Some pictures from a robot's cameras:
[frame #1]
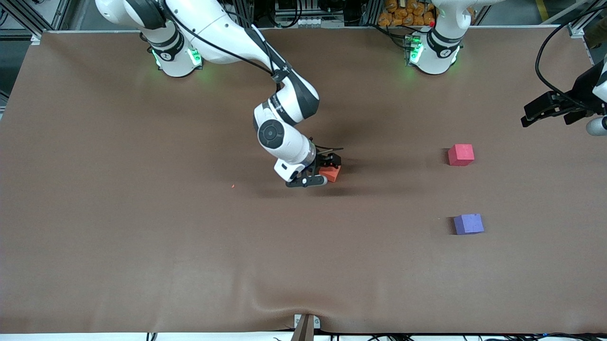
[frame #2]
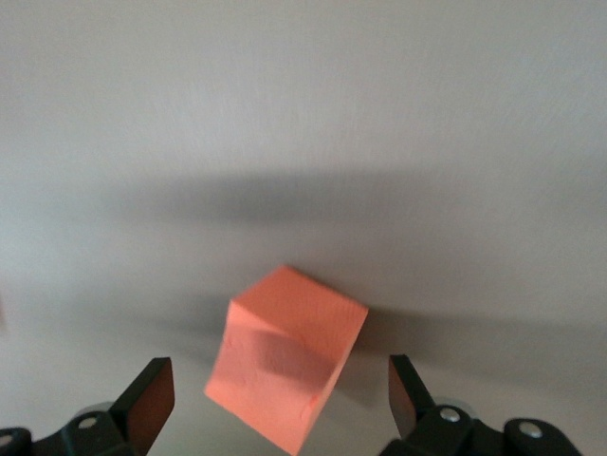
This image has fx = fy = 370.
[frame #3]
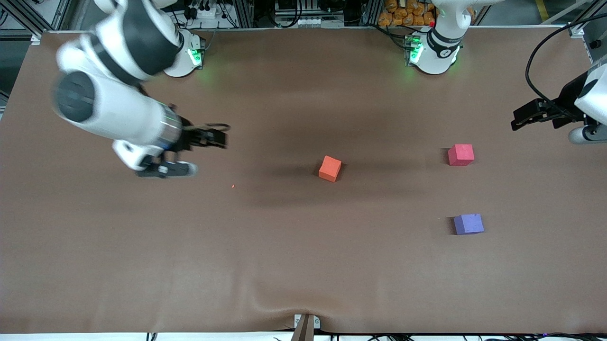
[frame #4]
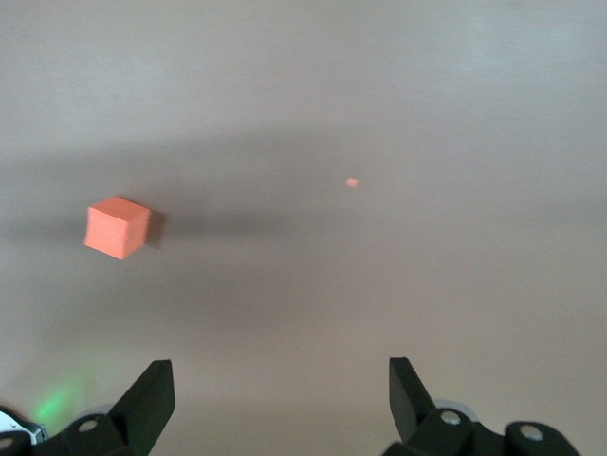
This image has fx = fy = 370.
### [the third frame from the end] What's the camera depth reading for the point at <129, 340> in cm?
30.5 cm

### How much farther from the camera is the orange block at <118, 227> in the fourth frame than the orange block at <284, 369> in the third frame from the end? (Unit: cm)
33.5 cm

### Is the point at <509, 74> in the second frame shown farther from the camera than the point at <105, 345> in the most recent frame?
no

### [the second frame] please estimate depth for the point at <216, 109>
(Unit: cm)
22.7 cm

